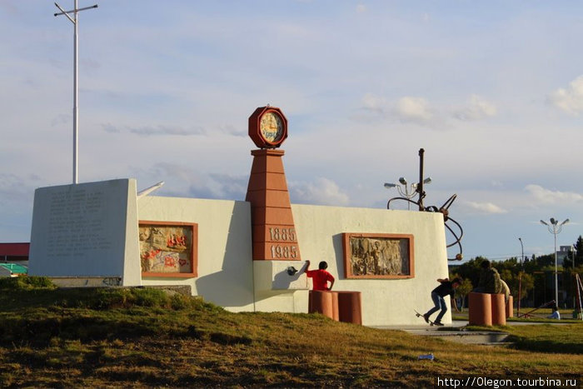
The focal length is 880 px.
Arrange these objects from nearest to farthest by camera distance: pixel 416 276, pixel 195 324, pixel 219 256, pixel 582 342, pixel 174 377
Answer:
pixel 174 377
pixel 195 324
pixel 582 342
pixel 219 256
pixel 416 276

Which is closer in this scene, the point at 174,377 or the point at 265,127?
the point at 174,377

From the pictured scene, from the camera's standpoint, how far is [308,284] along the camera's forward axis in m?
24.5

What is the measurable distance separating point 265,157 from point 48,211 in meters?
6.03

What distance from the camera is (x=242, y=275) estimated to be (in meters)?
24.0

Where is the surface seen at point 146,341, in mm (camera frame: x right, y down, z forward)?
(-2506, 2542, 15297)

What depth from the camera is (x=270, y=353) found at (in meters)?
14.9

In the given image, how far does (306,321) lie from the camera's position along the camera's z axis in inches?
721

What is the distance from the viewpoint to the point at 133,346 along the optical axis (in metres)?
15.0

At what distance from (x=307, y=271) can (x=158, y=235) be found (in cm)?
462

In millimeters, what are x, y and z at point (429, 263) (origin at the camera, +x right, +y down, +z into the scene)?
(4493, 2253, 28750)

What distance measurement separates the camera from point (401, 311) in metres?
27.5

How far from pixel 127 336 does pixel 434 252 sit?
1547 centimetres

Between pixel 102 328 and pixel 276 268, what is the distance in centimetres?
876

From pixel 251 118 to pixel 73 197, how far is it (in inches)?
223

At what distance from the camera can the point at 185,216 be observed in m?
23.0

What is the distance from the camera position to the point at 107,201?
68.3ft

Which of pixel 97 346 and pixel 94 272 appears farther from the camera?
pixel 94 272

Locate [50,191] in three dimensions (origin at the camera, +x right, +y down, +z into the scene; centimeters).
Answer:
(-597, -8, 2184)

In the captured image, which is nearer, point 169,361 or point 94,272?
point 169,361

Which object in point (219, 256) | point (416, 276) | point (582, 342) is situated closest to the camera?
point (582, 342)

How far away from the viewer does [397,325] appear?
26781mm

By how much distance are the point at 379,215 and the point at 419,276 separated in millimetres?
2527
